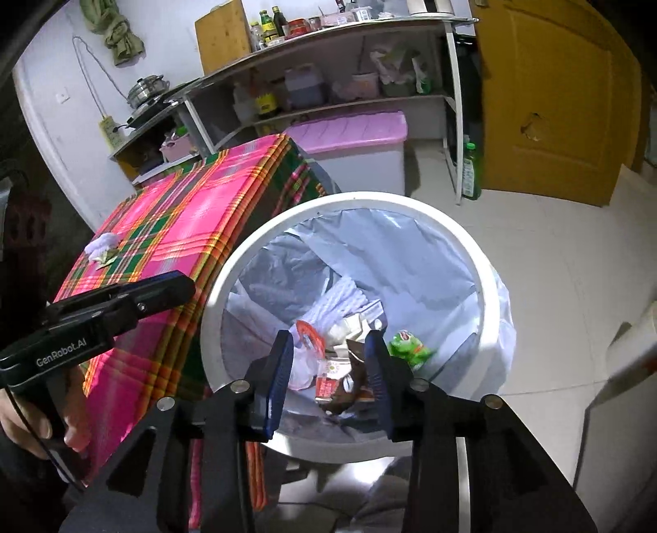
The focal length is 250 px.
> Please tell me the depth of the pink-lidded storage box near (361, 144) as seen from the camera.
29 inches.
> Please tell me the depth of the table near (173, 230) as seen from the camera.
11 inches.
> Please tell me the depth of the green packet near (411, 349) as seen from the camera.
9 inches.
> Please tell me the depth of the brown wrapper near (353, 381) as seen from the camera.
9 inches.
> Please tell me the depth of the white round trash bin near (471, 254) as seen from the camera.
7 inches.
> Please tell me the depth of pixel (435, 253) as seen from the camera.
9 inches.
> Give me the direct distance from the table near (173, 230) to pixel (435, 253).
12 inches.
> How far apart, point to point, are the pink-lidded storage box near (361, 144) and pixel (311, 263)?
24 inches.
